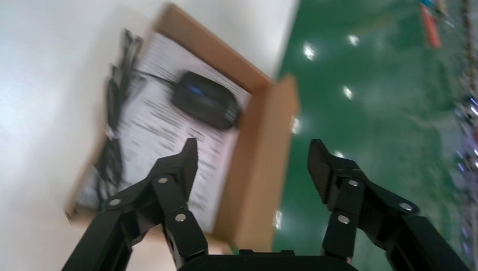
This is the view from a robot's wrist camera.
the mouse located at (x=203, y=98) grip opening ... 5.0 cm
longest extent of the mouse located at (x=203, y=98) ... 8.5 cm
